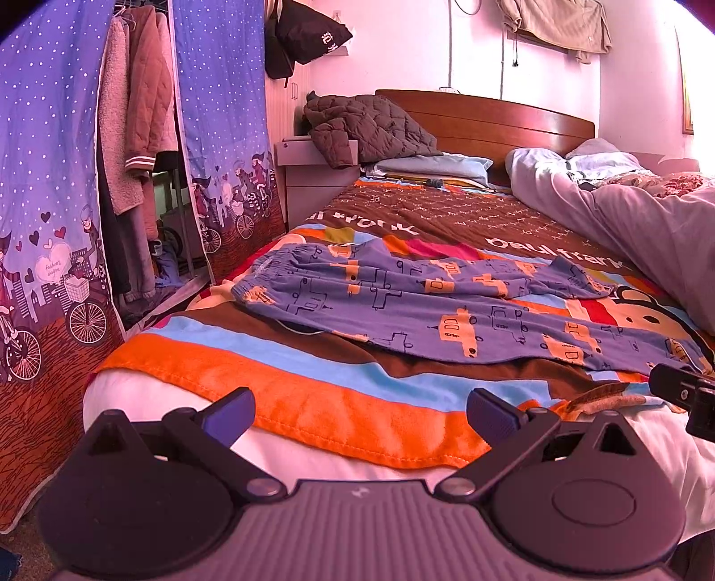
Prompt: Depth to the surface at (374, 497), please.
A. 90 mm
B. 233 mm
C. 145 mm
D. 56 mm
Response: D

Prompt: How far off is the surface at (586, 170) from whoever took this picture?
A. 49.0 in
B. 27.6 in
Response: A

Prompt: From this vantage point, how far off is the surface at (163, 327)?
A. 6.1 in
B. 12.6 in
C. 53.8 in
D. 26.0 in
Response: B

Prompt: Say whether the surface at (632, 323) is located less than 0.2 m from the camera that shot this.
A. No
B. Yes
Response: A

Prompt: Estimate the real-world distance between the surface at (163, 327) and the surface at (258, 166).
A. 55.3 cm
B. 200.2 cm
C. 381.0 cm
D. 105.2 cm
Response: D

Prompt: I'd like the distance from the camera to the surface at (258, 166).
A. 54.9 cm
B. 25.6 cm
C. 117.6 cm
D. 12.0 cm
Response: C

